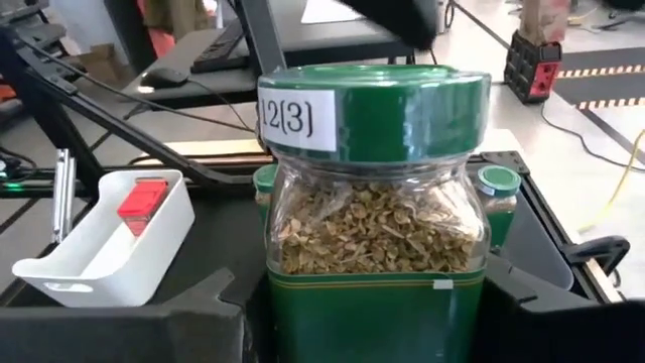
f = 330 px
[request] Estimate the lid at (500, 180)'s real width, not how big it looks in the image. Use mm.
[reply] ~43 mm
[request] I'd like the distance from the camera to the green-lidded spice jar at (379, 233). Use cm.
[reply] ~6.6 cm
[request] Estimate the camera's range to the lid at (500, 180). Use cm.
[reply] ~36.8 cm
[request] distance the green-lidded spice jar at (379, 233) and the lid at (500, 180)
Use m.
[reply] ~0.355 m
